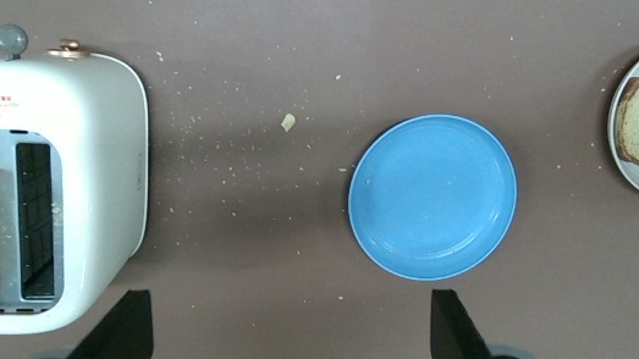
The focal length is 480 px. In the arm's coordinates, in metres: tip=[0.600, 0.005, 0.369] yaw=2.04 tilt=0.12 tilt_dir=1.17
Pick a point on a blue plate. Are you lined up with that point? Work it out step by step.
Blue plate: at (434, 195)
Going straight down, the gripper lands at: (287, 116)
Gap right in the image ≈ 0.170 m
Gap up in the image ≈ -0.100 m
Image right, in the arm's axes = (cos(yaw), sin(yaw)) = (cos(2.04), sin(2.04)) = (-0.452, 0.892)
Image up, in the arm's axes = (-sin(yaw), cos(yaw)) = (-0.892, -0.452)
Move = gap right · image right + gap up · image up = 0.170 · (-0.452, 0.892) + (-0.100) · (-0.892, -0.452) = (0.012, 0.197) m
Goal = tip + move = (0.600, 0.005) + (0.012, 0.197) = (0.612, 0.202) m
Length of the move = √(0.012² + 0.197²) = 0.197 m
Lined up (within 0.02 m)? 0.197 ≥ 0.02, so no
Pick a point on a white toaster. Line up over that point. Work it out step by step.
White toaster: at (93, 141)
Going straight down, the gripper lands at: (287, 116)
Gap right in the image ≈ -0.153 m
Gap up in the image ≈ 0.012 m (as if seen from straight overhead; perspective puts the point's pixel below the landing spot)
Image right, in the arm's axes = (cos(yaw), sin(yaw)) = (cos(2.04), sin(2.04)) = (-0.452, 0.892)
Image up, in the arm's axes = (-sin(yaw), cos(yaw)) = (-0.892, -0.452)
Move = gap right · image right + gap up · image up = -0.153 · (-0.452, 0.892) + 0.012 · (-0.892, -0.452) = (0.058, -0.142) m
Goal = tip + move = (0.600, 0.005) + (0.058, -0.142) = (0.658, -0.137) m
Length of the move = √(0.058² + (-0.142)²) = 0.153 m
Lined up before moving (within 0.02 m)? 0.153 ≥ 0.02, so no
